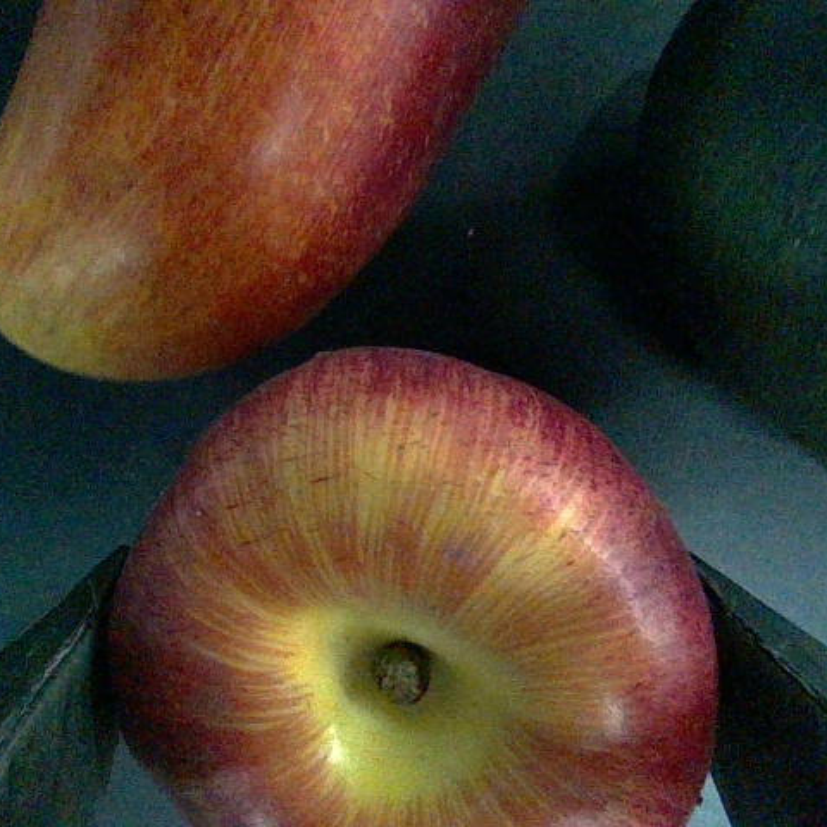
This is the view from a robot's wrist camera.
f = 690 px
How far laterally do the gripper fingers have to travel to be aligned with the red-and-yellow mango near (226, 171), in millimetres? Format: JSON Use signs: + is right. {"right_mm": -22}
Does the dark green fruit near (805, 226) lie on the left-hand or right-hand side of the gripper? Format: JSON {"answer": "right"}
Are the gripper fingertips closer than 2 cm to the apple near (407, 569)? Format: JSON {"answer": false}
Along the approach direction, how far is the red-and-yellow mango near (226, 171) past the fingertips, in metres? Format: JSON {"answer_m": 0.010}
